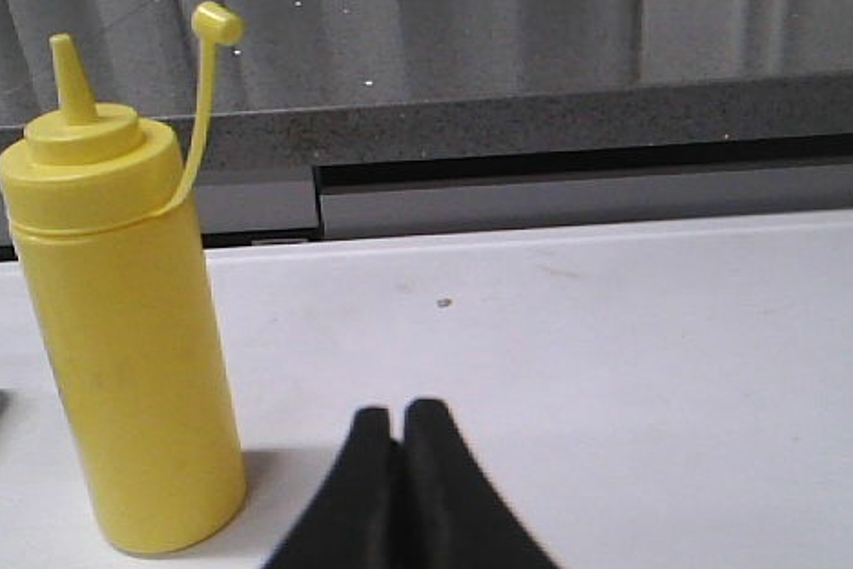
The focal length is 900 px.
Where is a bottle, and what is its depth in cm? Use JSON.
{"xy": [95, 183], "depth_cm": 29.2}
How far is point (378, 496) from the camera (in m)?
0.088
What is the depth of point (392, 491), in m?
0.090
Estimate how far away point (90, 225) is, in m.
0.296
